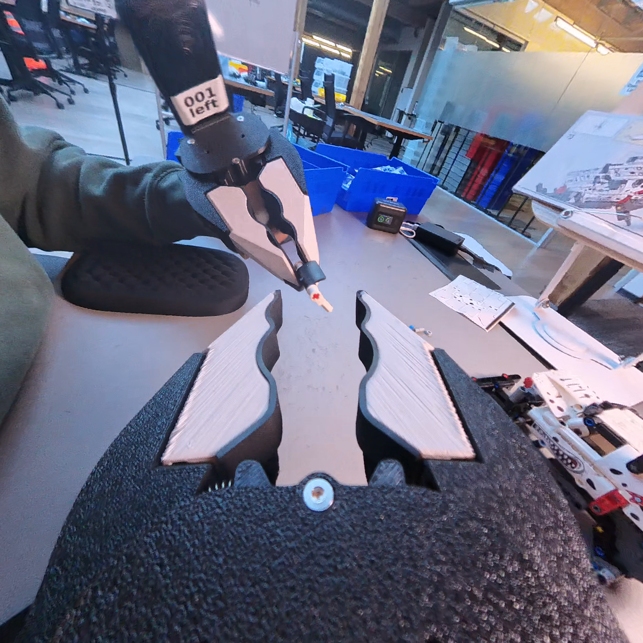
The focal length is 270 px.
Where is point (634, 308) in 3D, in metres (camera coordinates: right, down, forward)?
(3.029, -0.128, 2.611)

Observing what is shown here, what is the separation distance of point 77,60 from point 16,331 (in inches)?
261.58

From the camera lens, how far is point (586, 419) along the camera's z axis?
200 millimetres

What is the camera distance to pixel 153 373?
0.773ft

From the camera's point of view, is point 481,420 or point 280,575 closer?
point 280,575

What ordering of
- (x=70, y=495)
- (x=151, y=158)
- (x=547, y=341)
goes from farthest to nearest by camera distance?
1. (x=151, y=158)
2. (x=547, y=341)
3. (x=70, y=495)

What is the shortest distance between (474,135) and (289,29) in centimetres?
387.0

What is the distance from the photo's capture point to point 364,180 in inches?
24.78

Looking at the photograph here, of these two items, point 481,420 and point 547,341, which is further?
point 547,341

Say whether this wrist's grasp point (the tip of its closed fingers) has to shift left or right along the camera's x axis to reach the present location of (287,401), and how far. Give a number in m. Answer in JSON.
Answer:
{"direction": "left", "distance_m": 0.031}

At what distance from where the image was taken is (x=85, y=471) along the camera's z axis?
174 millimetres

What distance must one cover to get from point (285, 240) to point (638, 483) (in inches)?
12.77

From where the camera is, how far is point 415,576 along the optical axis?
4.2cm

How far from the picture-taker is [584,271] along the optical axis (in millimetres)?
2009

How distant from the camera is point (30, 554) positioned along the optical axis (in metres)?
0.143

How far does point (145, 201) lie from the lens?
11.39 inches

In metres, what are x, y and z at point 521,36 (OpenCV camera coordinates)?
(2.719, -3.877, 3.672)

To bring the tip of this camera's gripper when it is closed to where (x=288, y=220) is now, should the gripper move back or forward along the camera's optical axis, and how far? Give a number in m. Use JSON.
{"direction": "forward", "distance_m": 0.040}

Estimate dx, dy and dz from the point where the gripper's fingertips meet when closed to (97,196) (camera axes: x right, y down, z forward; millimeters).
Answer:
(-236, -117, 132)

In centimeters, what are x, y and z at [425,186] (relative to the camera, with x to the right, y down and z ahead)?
(28.0, -36.4, 72.5)

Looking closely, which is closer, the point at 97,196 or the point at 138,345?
the point at 138,345

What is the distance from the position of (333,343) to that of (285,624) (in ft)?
0.911

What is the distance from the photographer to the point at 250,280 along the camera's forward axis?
371 millimetres

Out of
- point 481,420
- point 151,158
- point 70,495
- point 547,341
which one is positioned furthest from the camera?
point 151,158

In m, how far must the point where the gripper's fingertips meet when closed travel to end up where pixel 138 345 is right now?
0.203

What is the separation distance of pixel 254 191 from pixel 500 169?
17.434 feet

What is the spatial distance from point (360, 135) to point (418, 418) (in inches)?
161.59
